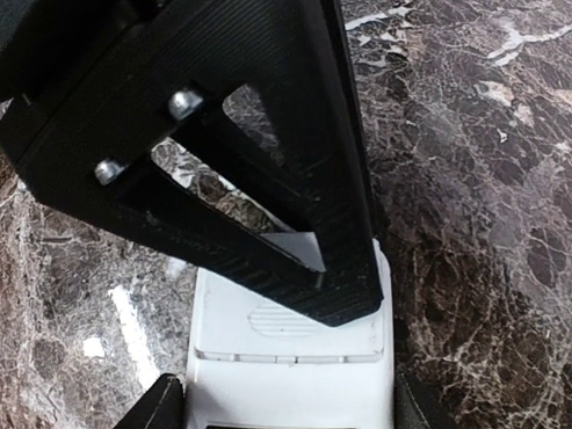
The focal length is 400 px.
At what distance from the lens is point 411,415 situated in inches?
3.06

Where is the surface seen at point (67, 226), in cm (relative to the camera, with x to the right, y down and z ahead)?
(-9.1, 0.6, 14.9)

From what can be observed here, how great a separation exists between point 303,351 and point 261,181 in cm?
4.6

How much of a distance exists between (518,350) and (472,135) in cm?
7.7

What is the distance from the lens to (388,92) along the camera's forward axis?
149mm

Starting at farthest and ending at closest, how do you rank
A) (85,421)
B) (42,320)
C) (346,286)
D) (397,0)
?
(397,0)
(42,320)
(85,421)
(346,286)

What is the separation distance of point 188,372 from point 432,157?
0.104 metres

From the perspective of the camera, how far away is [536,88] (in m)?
0.137

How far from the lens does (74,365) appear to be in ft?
0.395

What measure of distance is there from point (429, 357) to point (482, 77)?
0.113 metres

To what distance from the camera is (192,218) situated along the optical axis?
8.1 centimetres

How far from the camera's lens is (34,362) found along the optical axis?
123 millimetres

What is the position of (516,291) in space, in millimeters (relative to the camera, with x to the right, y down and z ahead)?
(70, 24, 105)

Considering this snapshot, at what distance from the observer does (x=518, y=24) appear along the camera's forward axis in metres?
0.156

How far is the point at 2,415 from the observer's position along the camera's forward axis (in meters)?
0.114

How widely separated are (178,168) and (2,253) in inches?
3.73

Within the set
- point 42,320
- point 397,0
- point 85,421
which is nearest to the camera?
point 85,421

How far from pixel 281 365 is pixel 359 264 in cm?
3.4

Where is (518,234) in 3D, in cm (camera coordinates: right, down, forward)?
(7.4, 0.7, 11.3)

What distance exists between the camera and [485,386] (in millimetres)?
95

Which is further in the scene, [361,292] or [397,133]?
[397,133]

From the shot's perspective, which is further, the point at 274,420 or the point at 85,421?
the point at 85,421
